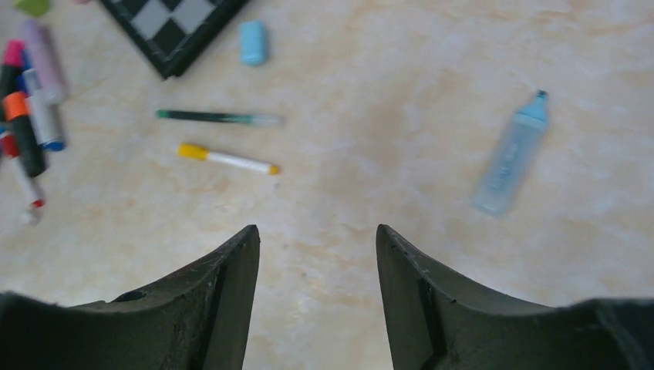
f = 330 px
Q1. What depth does the camera see the light-blue pen @ [520, 139] at?
[A] 6 inches [B] 17 inches [C] 10 inches [D] 3 inches
A1. C

Q2. How wide is the light-blue pen @ [520, 139] from the gripper's point of view? Give it in inches. A rough figure will do.
A2. 1 inch

Q3. If you measured the light-blue pen @ [520, 139] with a tape, what would you get along its longest side?
[A] 8 inches [B] 4 inches
A3. B

